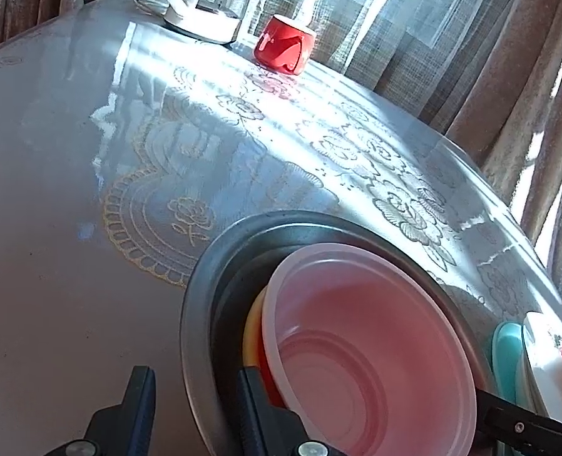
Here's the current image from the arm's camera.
Along the viewing direction, how far away is the spot at pixel (484, 62)? Measure in centimetres. Just the number.
Answer:
100.0
Depth reading at the spot at pixel (500, 169)? Measure in centimetres. Just the number.
Answer:
105.1
Given the spot at pixel (357, 101) and the spot at pixel (323, 154), return the one closer to the camera.
Answer:
spot at pixel (323, 154)
I need the actual distance from the spot at pixel (357, 101) to the spot at pixel (484, 62), not the on-screen one. Measure in centimetres. Just the number.
Answer:
63.3
Is the spot at pixel (432, 232) nearer to the camera than the spot at pixel (283, 24), or the other way round?
Answer:
spot at pixel (432, 232)
Report the point-to-point distance between the spot at pixel (432, 232) and the spot at pixel (500, 169). Measure in centimetres. Just the number.
Answer:
83.6
Is the separation between the spot at pixel (325, 91) and the camera under 83 cm?
Answer:
yes
